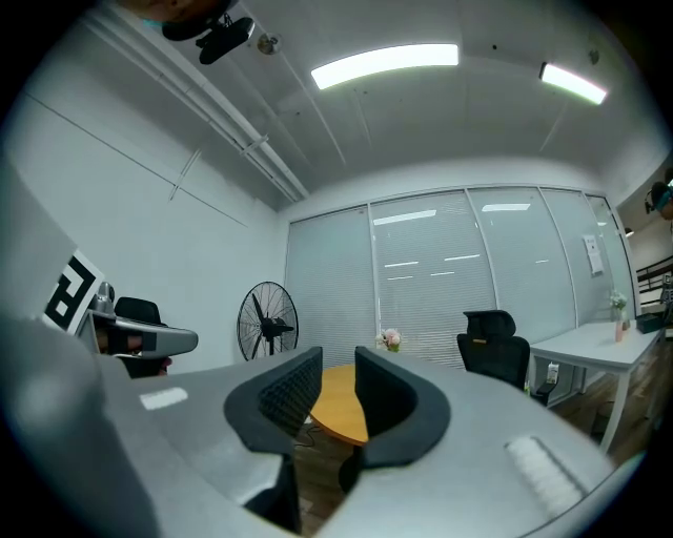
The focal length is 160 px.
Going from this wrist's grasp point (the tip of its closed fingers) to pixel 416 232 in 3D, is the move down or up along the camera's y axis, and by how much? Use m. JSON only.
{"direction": "up", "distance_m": 0.421}

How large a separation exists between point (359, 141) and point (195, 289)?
2.938 m

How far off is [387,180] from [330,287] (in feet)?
4.869

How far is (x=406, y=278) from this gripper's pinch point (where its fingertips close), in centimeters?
148.5

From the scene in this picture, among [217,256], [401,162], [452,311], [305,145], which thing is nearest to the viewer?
[452,311]

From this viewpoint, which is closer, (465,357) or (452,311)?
(465,357)

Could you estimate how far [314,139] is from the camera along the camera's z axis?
84.00 inches

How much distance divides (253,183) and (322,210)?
108.5 centimetres

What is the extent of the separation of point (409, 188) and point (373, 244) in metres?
0.821

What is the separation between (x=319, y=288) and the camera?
1745mm

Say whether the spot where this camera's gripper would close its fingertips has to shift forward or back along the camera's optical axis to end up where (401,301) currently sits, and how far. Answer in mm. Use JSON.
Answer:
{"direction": "forward", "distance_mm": 1290}

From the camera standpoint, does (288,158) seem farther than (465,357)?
Yes

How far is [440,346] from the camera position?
3.814 feet

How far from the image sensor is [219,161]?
56.84 inches

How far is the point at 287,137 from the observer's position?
169.4 cm

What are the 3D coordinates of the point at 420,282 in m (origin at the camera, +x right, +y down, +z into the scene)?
(0.776, 0.124, 1.376)

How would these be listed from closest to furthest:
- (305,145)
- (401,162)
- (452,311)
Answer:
1. (452,311)
2. (401,162)
3. (305,145)

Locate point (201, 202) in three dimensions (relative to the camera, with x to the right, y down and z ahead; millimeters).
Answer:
(-1376, -680, 1267)

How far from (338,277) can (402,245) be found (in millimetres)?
746

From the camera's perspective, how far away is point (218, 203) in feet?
4.750

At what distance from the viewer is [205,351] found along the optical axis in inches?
43.89

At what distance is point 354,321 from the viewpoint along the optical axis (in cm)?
150.9

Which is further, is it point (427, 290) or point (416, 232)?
point (416, 232)

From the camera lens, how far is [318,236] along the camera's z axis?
1.939 m

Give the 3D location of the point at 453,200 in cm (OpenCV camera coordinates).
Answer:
(128.1, -75.1, 143.1)

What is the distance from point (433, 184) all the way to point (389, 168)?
606 mm

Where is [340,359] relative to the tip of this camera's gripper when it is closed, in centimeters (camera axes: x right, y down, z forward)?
(4.4, 85.0, 134.5)
